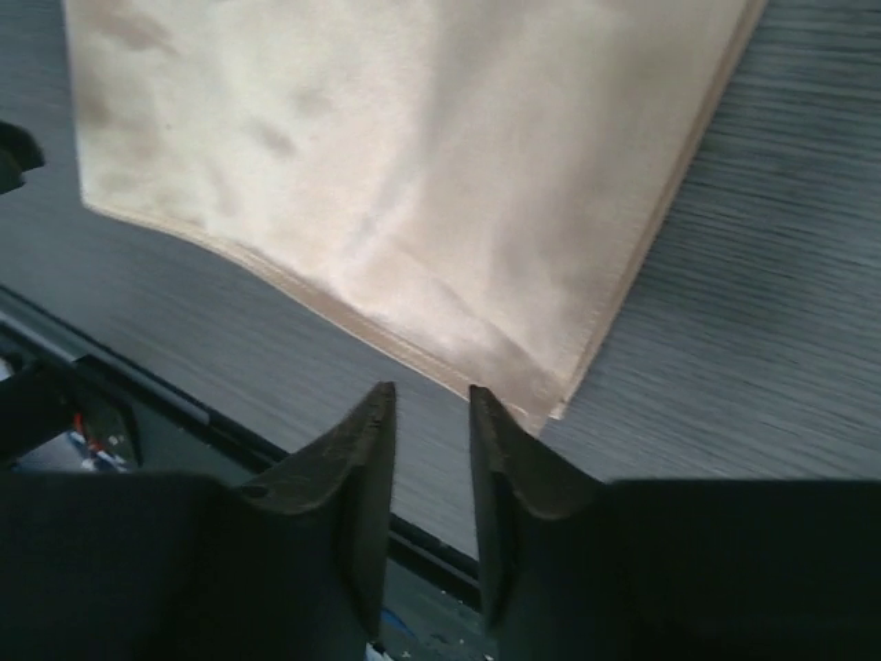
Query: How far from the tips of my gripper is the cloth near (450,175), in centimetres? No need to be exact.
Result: I estimate 7 cm.
